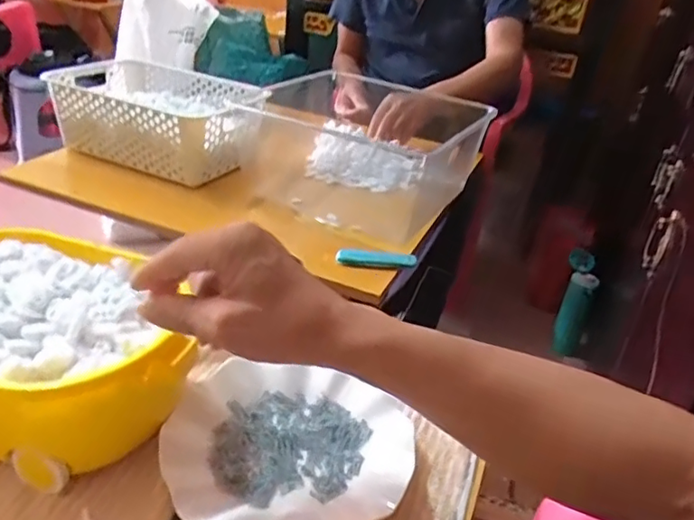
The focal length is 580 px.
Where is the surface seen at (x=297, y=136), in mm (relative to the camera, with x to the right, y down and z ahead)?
(-86, -216, 1019)

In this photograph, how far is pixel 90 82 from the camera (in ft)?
3.158

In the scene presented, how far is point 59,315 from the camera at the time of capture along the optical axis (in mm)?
422

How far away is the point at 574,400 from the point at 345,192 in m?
0.630

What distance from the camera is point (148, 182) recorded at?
88.2cm

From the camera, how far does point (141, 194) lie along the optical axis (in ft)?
2.880

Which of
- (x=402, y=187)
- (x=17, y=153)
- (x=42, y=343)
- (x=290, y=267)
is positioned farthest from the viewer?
(x=17, y=153)

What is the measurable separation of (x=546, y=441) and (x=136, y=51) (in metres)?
1.490

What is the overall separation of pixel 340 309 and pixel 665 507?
22.4 cm

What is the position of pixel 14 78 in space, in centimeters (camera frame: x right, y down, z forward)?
(-115.7, -63.4, 202.8)

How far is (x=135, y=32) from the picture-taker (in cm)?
149.4

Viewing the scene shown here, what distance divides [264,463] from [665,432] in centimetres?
26.9

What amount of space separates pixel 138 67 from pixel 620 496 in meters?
0.961

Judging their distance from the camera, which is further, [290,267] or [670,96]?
[670,96]

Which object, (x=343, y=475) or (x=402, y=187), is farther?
(x=402, y=187)

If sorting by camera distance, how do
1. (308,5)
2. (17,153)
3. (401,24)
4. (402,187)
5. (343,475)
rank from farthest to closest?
(17,153), (308,5), (401,24), (402,187), (343,475)

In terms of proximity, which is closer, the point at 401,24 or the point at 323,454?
the point at 323,454

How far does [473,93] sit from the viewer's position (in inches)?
54.93

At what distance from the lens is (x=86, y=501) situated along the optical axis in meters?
0.396

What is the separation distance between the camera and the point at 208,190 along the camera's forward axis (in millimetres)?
863

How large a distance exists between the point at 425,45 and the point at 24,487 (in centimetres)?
114.1

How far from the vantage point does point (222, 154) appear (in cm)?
85.6

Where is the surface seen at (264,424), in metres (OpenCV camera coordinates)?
(-0.066, 0.131, 0.463)
